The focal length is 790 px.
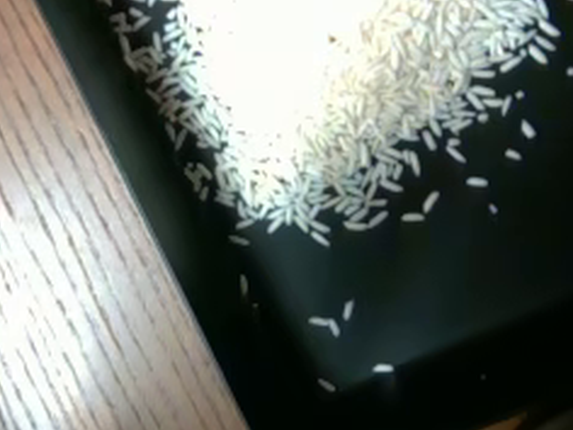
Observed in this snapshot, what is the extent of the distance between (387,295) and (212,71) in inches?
3.27

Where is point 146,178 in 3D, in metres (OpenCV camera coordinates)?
(-0.040, -0.010, 0.223)

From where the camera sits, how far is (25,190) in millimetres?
237

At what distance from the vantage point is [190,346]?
0.797 feet

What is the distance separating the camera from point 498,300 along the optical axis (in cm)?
23.9

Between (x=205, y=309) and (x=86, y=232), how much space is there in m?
0.05

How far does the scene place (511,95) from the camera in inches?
9.18

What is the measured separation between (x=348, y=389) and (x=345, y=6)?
0.11 metres

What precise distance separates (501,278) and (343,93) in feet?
0.23

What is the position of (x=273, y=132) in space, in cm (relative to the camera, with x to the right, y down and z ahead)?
(-0.5, -2.4, 23.3)

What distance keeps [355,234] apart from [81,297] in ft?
0.28

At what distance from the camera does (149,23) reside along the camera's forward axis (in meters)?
0.23

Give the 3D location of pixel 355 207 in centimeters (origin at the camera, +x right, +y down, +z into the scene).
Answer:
(1.9, -0.2, 23.6)

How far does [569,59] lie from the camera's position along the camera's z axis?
23.3 centimetres

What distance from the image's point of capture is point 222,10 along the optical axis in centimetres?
22.9

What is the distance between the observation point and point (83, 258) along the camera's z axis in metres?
0.24

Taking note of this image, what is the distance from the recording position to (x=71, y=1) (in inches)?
8.77

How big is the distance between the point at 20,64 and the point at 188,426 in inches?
4.88
